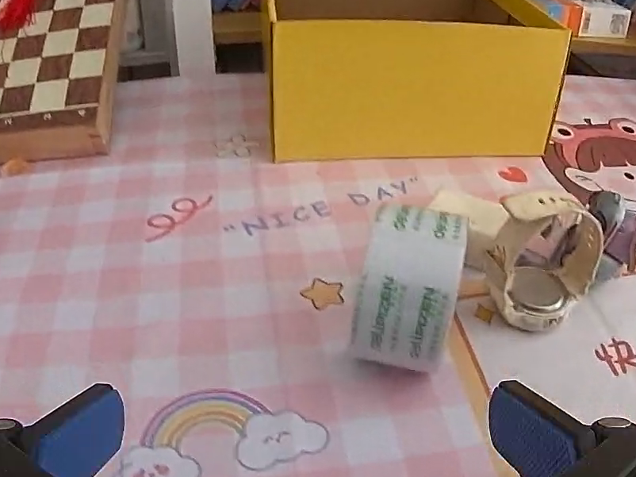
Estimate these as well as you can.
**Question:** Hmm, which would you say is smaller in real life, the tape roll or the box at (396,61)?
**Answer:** tape roll

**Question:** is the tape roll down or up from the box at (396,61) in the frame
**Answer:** down

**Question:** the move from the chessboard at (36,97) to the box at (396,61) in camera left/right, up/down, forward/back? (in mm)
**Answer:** right 293; up 12; back 27

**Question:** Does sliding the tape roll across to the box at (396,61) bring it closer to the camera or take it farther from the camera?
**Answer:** farther

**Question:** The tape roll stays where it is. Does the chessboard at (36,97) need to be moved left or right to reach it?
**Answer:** right

